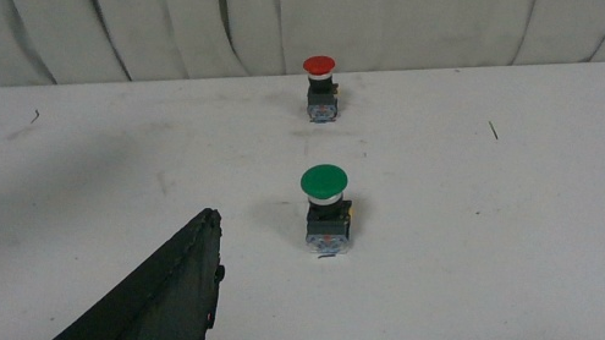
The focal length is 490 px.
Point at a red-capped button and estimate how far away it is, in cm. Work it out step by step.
Pixel: (318, 65)
Edges: (303, 65), (334, 65)
Span in the image = 334 − 303 = 31 px
True span ≈ 3.6 cm
Depth = focal length × true span / span in the image = 490 × 3.6 / 31 = 56.9 cm
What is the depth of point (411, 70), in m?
0.722
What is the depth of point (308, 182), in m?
0.394
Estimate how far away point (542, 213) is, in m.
0.463
